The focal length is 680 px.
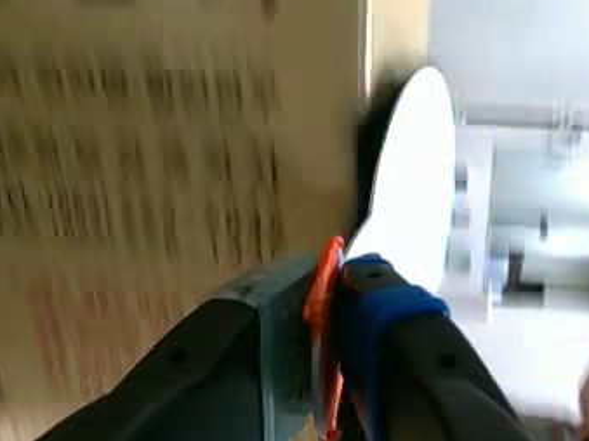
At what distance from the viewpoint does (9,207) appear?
0.176 m

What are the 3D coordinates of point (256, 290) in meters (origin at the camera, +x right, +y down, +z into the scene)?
(-0.006, 0.011, 0.106)

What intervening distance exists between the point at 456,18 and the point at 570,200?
92.3 cm

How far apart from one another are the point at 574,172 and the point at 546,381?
0.810 m

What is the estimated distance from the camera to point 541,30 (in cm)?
203.6

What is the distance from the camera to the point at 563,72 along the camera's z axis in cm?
227.8

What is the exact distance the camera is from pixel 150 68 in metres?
0.150

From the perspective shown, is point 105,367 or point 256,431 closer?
point 256,431

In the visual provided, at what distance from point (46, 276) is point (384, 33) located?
0.339ft

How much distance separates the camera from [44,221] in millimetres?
174

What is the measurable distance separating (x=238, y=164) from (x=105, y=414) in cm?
8.4

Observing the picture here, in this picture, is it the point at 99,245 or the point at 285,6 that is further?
the point at 99,245

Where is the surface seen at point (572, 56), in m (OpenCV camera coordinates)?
(0.910, -0.543, 2.156)

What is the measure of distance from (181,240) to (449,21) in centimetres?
208.8

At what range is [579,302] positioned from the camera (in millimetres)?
2358

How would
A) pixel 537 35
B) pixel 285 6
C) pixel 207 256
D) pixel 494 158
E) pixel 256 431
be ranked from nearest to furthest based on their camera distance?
1. pixel 256 431
2. pixel 285 6
3. pixel 207 256
4. pixel 537 35
5. pixel 494 158

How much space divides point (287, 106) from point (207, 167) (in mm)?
24

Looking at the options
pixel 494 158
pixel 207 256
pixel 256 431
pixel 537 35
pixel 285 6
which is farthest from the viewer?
pixel 494 158

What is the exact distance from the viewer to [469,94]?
8.493 feet

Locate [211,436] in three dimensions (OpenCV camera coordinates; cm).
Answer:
(-1.0, 2.7, 8.6)

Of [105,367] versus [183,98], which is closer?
[183,98]

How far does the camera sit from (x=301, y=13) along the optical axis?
5.36 inches

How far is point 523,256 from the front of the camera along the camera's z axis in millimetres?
2546
